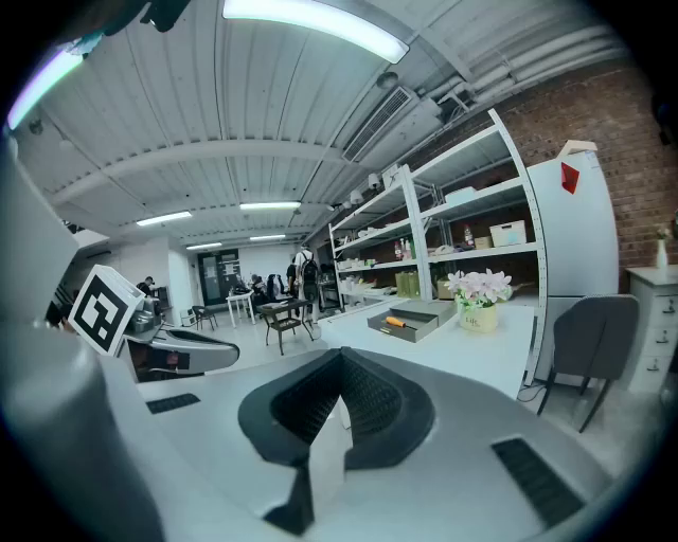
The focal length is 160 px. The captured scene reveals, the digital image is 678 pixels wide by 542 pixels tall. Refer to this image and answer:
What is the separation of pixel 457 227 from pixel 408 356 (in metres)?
1.850

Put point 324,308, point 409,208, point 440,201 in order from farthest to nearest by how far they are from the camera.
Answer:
1. point 324,308
2. point 440,201
3. point 409,208

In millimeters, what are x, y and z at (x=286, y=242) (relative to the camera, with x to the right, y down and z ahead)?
(-1986, -1036, 5761)

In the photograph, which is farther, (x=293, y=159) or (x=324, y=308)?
(x=324, y=308)

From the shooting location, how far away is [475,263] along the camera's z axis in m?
1.473

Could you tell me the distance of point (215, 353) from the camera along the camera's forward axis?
143 millimetres

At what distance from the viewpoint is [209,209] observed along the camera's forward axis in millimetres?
2961

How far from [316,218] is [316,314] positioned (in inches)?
130.52

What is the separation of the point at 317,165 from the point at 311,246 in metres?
3.699

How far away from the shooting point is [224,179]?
2.242 metres

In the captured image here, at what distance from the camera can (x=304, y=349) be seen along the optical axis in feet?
6.913

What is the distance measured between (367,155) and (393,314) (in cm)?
223.0

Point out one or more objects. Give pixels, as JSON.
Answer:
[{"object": "screwdriver", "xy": [393, 321]}]

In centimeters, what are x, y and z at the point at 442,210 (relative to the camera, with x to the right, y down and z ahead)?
(86.6, -51.4, 117.8)

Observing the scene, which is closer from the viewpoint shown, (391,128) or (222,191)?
(391,128)

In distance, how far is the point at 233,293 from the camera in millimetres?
3705

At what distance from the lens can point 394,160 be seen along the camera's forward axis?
2.103 m

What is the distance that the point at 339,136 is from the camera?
1.871 meters
